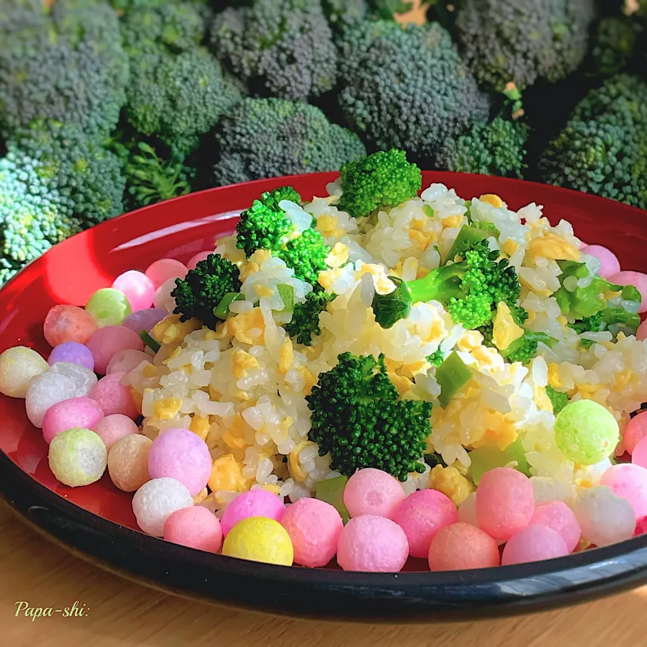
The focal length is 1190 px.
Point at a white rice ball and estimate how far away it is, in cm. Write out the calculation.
Pixel: (159, 503)
Edge pixels: (137, 524), (180, 482)
Size in pixels = sqrt((180 - 137)^2 + (524 - 482)^2) = 60 px
Actual size: about 1.3 cm
Distance = focal length * actual size / size in pixels = 1190 * 1.3 / 60 = 25.8 cm
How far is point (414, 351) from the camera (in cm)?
27.6
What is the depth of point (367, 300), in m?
0.273
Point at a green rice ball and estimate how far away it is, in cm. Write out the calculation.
Pixel: (586, 432)
Edge pixels: (561, 411), (611, 453)
Size in pixels = sqrt((611 - 561)^2 + (453 - 411)^2) = 65 px
Actual size: about 1.5 cm
Distance = focal length * actual size / size in pixels = 1190 * 1.5 / 65 = 27.5 cm
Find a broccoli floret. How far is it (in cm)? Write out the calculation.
Pixel: (280, 142)
Edge pixels: (216, 143), (358, 138)
Size in pixels = sqrt((358 - 216)^2 + (143 - 138)^2) = 142 px
Actual size: about 5.3 cm
Distance = focal length * actual size / size in pixels = 1190 * 5.3 / 142 = 44.4 cm
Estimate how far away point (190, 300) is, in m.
0.297
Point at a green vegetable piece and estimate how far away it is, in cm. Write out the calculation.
Pixel: (497, 459)
Edge pixels: (471, 464), (525, 455)
Size in pixels = sqrt((525 - 471)^2 + (464 - 455)^2) = 55 px
Actual size: about 1.2 cm
Distance = focal length * actual size / size in pixels = 1190 * 1.2 / 55 = 26.0 cm
